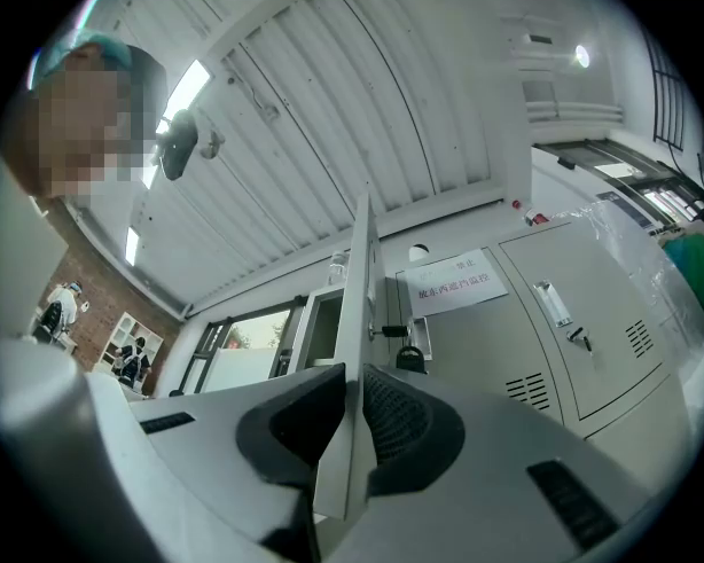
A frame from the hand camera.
Identify the one closer to the camera: pixel (217, 333) or pixel (304, 380).
Options: pixel (217, 333) | pixel (304, 380)
-> pixel (304, 380)
I'd like to know which is nearer the camera: pixel (205, 317) or pixel (350, 201).
Options: pixel (205, 317) | pixel (350, 201)
-> pixel (350, 201)
What is the depth value of pixel (284, 310)?
Options: 3.4 m | 2.0 m
-> 2.0 m
What's the distance between pixel (205, 317) and pixel (284, 310)?
Options: 3.7 m | 5.9 m | 1.5 m | 2.3 m
-> 2.3 m
